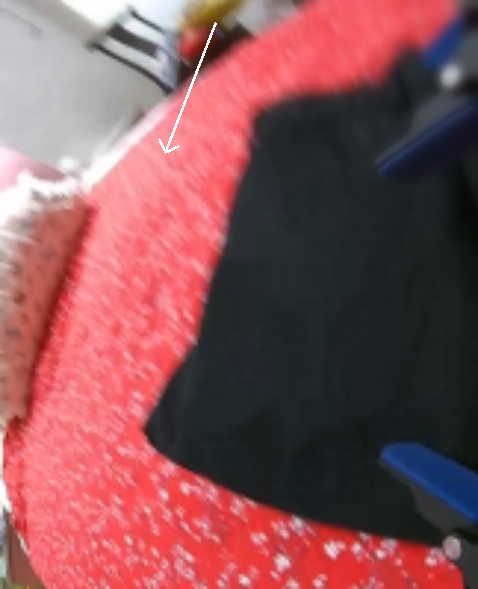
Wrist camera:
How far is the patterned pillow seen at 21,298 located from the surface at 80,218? ~29.9 centimetres
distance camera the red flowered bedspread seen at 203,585 ~19.0 centimetres
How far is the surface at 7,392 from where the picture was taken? ~73.7 centimetres
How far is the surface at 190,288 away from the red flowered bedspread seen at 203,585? ~28.2 centimetres
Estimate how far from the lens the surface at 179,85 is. ~149.0 centimetres
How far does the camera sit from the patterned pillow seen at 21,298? ~79.7 centimetres
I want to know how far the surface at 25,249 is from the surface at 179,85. ~118.1 centimetres
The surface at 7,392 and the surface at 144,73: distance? ~167.5 centimetres
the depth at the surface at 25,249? ~81.8 centimetres
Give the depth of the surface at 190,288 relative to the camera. ~35.4 centimetres
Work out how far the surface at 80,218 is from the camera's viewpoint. ~94.5 centimetres
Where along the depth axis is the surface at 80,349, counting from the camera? ~58.1 centimetres
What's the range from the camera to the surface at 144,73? ~154.1 centimetres
